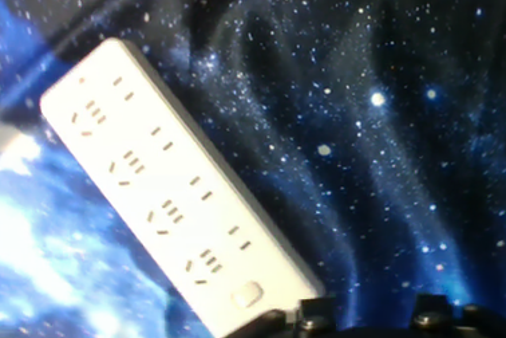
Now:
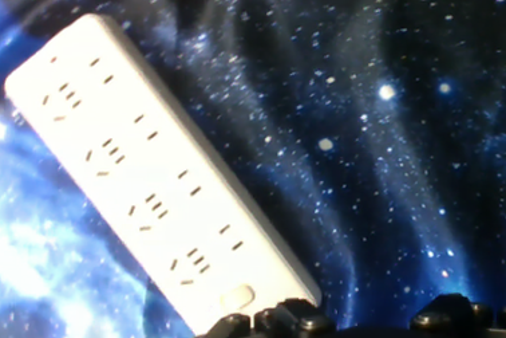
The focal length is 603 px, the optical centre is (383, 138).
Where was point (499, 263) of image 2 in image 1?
[490, 255]
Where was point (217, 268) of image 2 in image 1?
[228, 266]
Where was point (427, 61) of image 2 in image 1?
[415, 69]
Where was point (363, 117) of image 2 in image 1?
[357, 124]
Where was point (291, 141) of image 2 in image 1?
[292, 148]
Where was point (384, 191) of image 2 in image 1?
[380, 191]
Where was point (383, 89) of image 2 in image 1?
[374, 96]
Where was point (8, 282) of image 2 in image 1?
[43, 291]
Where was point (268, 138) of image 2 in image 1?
[272, 146]
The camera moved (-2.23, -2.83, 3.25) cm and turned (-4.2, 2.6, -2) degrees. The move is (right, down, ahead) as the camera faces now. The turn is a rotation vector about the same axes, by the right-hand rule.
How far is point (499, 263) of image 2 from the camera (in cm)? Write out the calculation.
Same point in image 1: (490, 255)
Lens distortion: small
Corrected for the turn = (490, 255) rotated by (4.2, -2.6, 2) degrees = (458, 212)
Parallax in y = 212 - 263 = -51 px
Pixels from centre = 212 - 138 = 74 px
Depth = (focal length * move down - pixels from centre * move ahead) / parallax = (603 * (-2.83) - 74 * 3.25) / (-51) = (-1706.49 - 240.5) / (-51) = -1946.99 / (-51) = 38.2 cm
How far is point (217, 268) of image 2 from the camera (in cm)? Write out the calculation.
Same point in image 1: (228, 266)
Lens distortion: small
Corrected for the turn = (228, 266) rotated by (4.2, -2.6, 2) degrees = (197, 216)
Parallax in y = 216 - 268 = -52 px
Pixels from centre = 216 - 138 = 78 px
Depth = (focal length * move down - pixels from centre * move ahead) / parallax = (603 * (-2.83) - 78 * 3.25) / (-52) = (-1706.49 - 253.5) / (-52) = -1959.99 / (-52) = 37.7 cm
